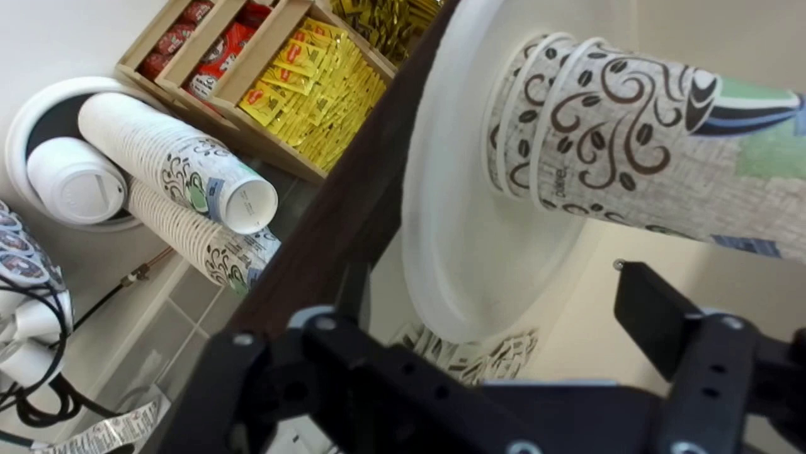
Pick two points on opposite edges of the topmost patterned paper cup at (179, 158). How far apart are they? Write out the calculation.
Physical span ≈ 7.8 cm
Endpoints: (161, 192), (195, 129)
Span in the image = √((195 - 161)² + (192 - 129)²) = 72 px
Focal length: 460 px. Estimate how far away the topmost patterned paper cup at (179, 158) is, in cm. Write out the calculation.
Distance = focal length × physical span / span in the image = 460 × 7.8 / 72 = 49.8 cm
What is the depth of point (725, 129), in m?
0.174
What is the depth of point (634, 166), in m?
0.191
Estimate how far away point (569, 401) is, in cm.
9.1
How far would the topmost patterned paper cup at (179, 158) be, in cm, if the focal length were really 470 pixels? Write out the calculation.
Distance = focal length × physical span / span in the image = 470 × 7.8 / 72 = 50.9 cm
